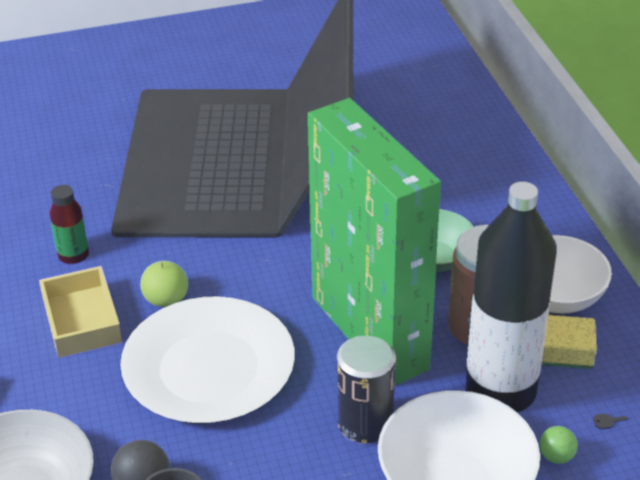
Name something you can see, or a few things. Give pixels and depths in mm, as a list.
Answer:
- sponge (569, 342): 1588 mm
- bottle (511, 302): 1426 mm

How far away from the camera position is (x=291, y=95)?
2014mm

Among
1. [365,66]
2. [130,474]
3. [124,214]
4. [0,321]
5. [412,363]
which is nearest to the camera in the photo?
[130,474]

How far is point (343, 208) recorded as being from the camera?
1.518 meters

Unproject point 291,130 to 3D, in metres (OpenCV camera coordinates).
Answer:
(-0.043, -0.165, 1.930)

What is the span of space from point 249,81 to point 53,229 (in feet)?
1.650

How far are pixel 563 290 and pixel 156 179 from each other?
24.14 inches

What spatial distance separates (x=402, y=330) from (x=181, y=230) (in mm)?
416

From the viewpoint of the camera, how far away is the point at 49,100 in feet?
6.778

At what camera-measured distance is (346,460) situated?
149.8 cm

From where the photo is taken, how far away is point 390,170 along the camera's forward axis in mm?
1424

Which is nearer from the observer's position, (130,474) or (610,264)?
(130,474)

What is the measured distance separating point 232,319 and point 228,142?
38.4 centimetres

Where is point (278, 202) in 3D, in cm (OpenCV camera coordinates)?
(-6.0, -5.4, 184.2)

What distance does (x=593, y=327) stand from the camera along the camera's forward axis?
63.27 inches

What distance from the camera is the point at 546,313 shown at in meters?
1.466

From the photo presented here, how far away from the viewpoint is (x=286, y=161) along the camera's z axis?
74.42 inches

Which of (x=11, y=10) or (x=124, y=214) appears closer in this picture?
(x=124, y=214)
